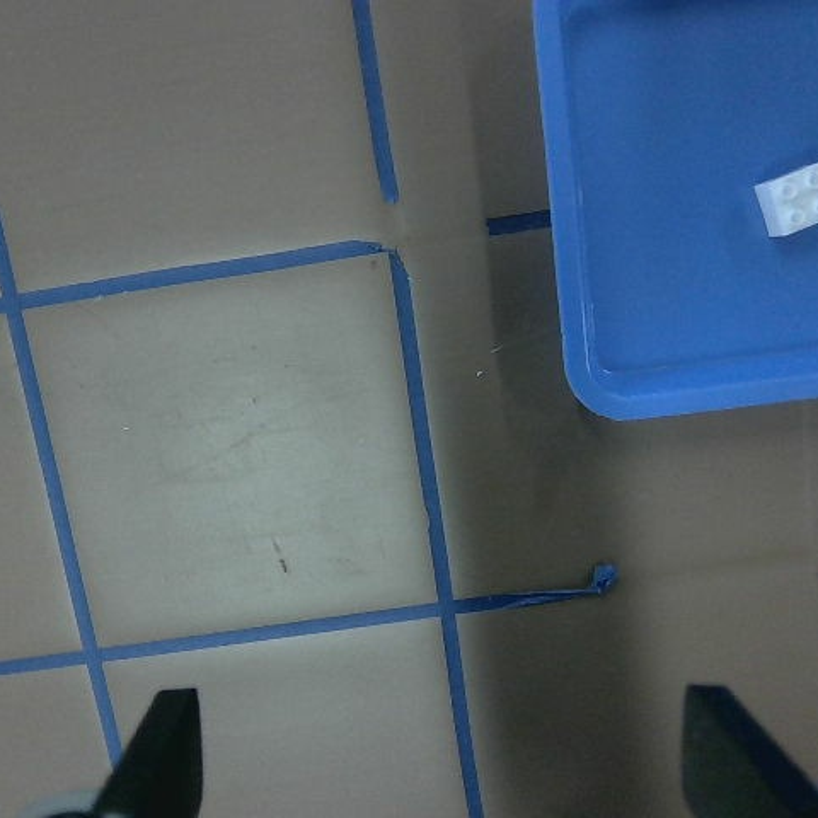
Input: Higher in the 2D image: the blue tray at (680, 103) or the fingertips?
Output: the blue tray at (680, 103)
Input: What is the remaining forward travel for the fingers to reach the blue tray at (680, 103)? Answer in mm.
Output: roughly 321 millimetres
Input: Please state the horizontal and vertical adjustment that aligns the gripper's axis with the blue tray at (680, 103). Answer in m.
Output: 0.160 metres right and 0.205 metres up
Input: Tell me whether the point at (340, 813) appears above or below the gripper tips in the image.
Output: below
